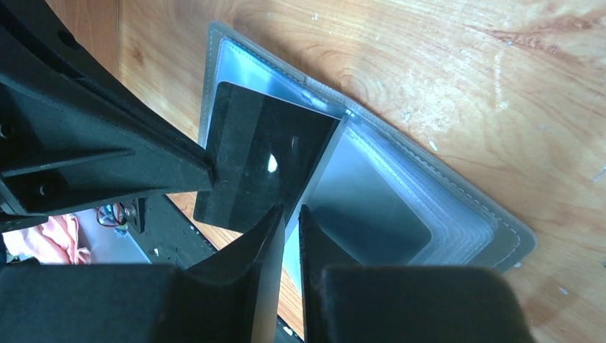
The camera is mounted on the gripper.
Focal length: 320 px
Can you see whether the point at column 19, row 80 or the point at column 102, row 297 is farther from the camera?
the point at column 19, row 80
Of the point at column 111, row 109 and the point at column 146, row 61, which has the smaller depth?
the point at column 111, row 109
Find the distance between the point at column 59, row 140 and the camera. Roughly is fine.
approx. 127 mm
The point at column 26, row 95 is less than 200 mm from camera, true?
yes
Looking at this photo, what's the depth of the point at column 374, row 67? Roughly is fine.
approx. 120 mm
I'm wondering how far the point at column 59, row 140 is from the point at column 102, row 297. Roughly is fine.
approx. 127 mm
